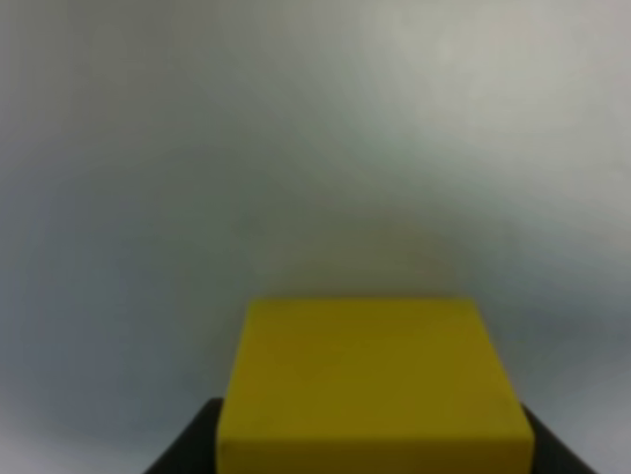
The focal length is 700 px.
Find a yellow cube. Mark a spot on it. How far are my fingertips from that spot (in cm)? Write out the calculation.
Where the fingertips would meet: at (366, 426), depth ≈ 12.4 cm
Yellow cube: at (372, 413), depth ≈ 9.3 cm
Forward = object depth - fingertip depth = 9.3 - 12.4 = -3.1 cm
Right of the fingertips ≈ 0.0 cm
Down from the fingertips ≈ -0.9 cm
Straight-line distance = √(forward² + right² + down²) = √((-3.1)² + 0.0² + (-0.9)²) = 3.2 cm
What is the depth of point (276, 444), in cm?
8.8
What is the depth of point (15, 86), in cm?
10.8
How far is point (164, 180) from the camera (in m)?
0.116
